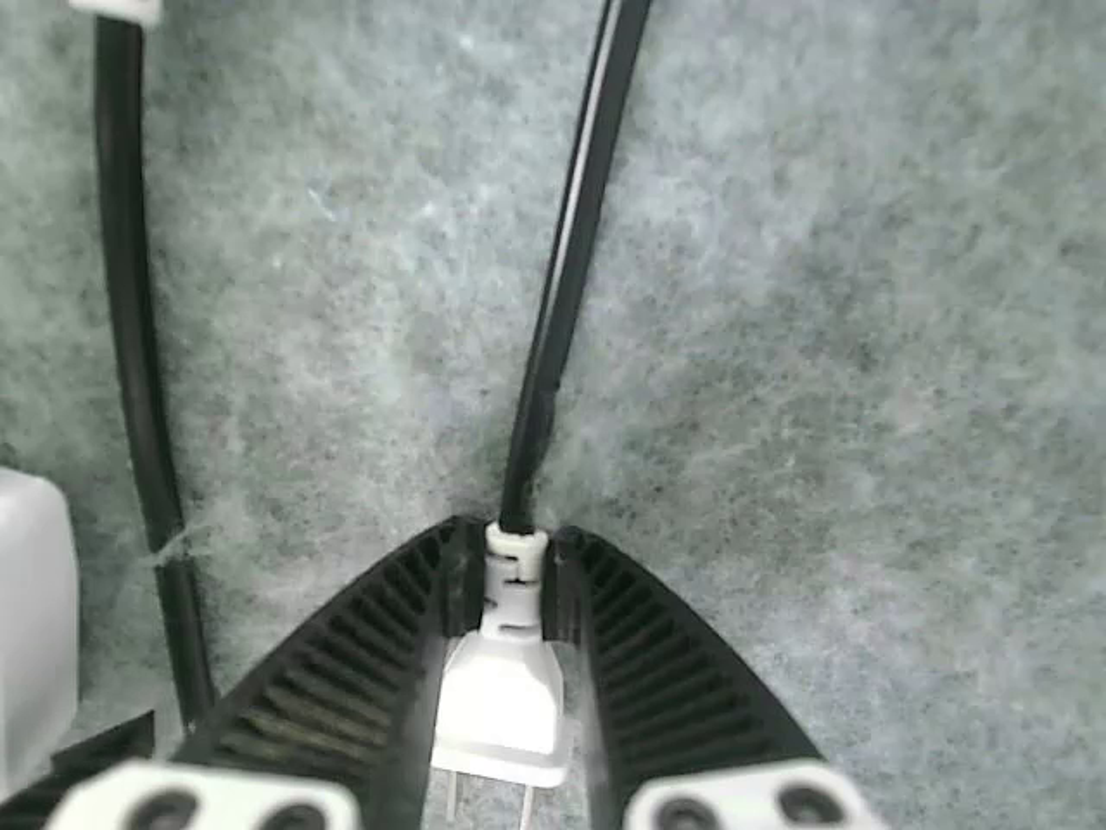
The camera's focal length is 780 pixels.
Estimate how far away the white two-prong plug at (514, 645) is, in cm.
12.4
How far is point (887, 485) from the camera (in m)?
0.121
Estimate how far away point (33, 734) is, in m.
0.124
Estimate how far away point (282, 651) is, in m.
0.092
